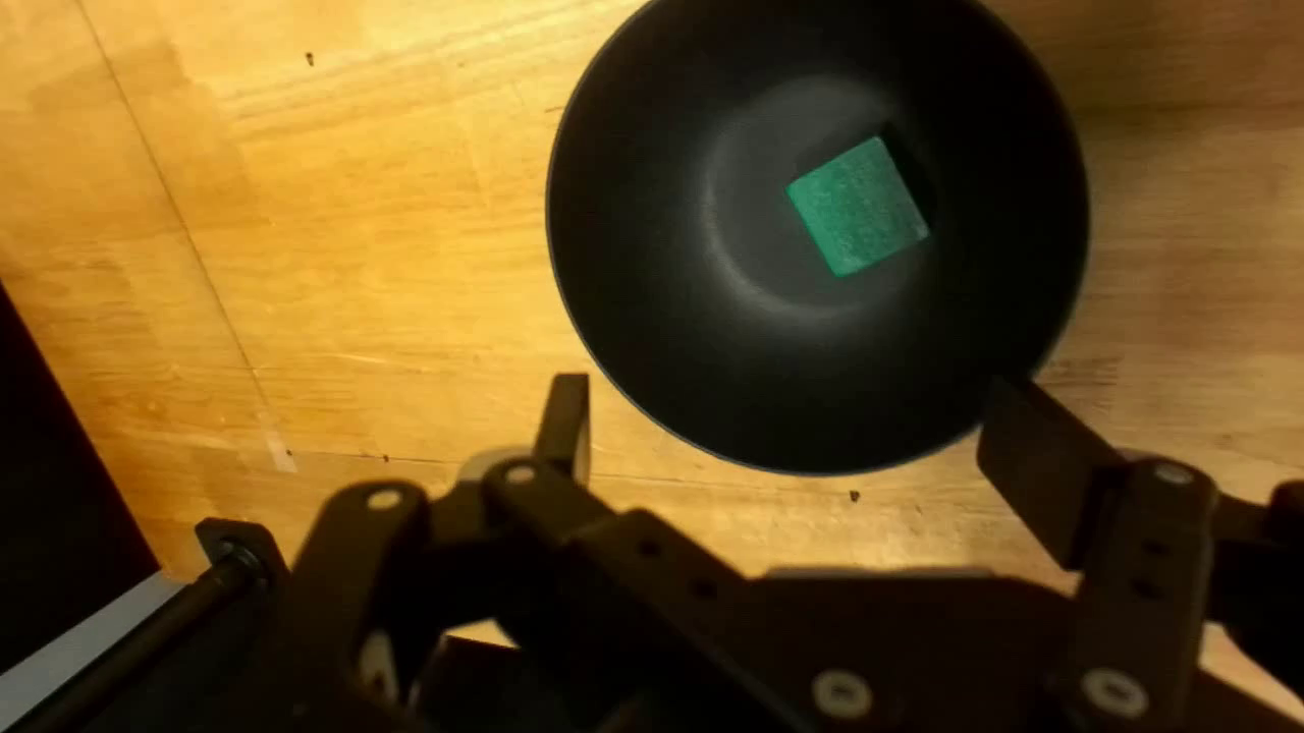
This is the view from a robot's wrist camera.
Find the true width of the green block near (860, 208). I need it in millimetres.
44 mm

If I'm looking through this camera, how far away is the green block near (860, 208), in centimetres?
28.1 cm

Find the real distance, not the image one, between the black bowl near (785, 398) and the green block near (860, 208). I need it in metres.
0.079 m

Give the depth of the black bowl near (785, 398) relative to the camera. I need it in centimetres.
29.5 cm

